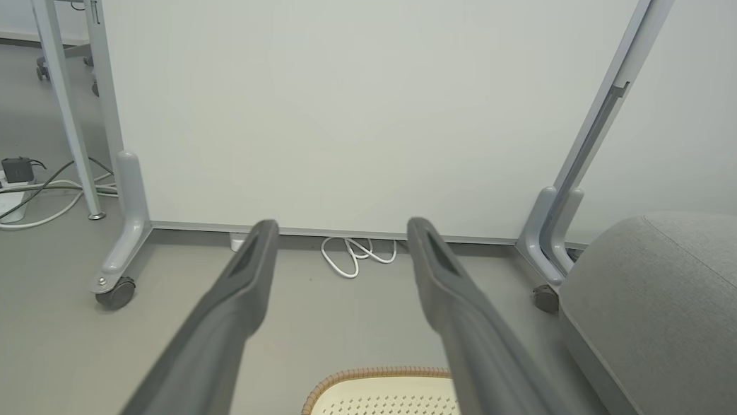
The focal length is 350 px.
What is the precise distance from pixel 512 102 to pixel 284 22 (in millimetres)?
482

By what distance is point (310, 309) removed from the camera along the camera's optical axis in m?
0.717

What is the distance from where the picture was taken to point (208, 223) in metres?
0.777

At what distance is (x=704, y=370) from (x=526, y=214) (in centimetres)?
51.3

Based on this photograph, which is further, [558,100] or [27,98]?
[27,98]

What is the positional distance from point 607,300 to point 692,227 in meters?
0.168

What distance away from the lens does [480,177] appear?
2.678ft

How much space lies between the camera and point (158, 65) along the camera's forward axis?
1.938 feet

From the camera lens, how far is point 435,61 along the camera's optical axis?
2.165 feet

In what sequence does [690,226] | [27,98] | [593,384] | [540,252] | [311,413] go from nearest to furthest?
[311,413], [690,226], [593,384], [540,252], [27,98]

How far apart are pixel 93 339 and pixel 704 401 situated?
2.998 feet

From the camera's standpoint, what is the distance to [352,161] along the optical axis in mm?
746

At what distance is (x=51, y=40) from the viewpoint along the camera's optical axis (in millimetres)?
654

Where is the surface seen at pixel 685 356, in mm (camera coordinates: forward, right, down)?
(445, 413, 195)

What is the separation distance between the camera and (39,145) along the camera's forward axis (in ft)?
3.731

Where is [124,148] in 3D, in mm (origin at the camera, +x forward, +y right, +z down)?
(660, -492, -120)

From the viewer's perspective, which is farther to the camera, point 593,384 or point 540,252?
point 540,252

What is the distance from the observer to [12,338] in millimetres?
545

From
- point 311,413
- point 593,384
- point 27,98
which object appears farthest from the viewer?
point 27,98

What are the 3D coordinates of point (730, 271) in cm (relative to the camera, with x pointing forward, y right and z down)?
(44.4, 47.3, 8.4)

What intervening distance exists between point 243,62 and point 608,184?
904mm

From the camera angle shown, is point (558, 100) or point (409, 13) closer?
point (409, 13)

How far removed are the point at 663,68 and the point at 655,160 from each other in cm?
23.5
